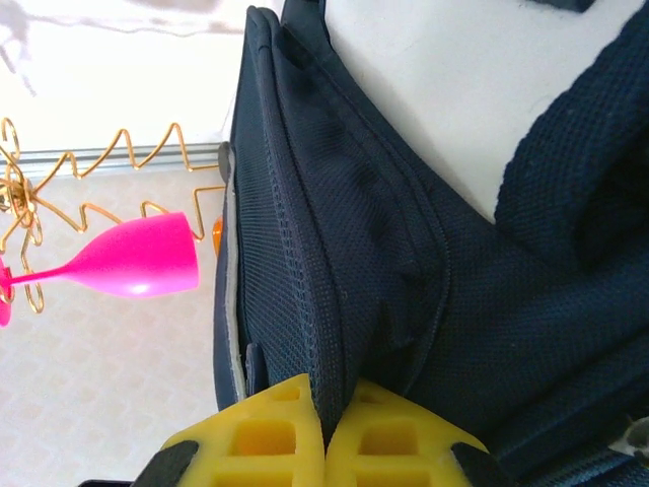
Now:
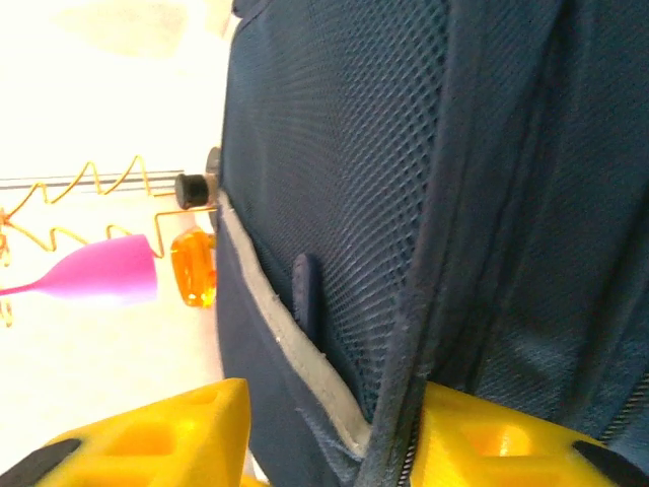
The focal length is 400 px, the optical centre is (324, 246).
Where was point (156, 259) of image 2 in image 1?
[196, 240]
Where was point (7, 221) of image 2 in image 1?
[34, 196]
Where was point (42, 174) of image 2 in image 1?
[73, 145]
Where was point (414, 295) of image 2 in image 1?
moved
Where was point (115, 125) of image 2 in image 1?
[148, 90]
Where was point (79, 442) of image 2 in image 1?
on the gripper
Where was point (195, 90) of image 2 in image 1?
[235, 50]
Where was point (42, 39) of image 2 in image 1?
out of view
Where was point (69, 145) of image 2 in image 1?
[100, 114]
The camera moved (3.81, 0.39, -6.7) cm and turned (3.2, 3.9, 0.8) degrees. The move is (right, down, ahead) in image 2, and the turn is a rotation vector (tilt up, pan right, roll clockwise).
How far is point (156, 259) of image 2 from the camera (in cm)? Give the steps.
Match in image 1: (196, 240)
Lens distortion: small
Without the rotation = (196, 240) rotated by (-3.2, -3.9, -0.8) degrees = (165, 265)
Disparity in x = 165 − 156 = 9 px, too small to triangulate
Depth ≈ 54.5 cm
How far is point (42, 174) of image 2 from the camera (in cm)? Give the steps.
Match in image 1: (73, 145)
Lens distortion: small
Without the rotation = (73, 145) rotated by (-3.2, -3.9, -0.8) degrees = (36, 168)
Disparity in x = 36 − 42 = -6 px, too small to triangulate
Depth ≈ 74.4 cm
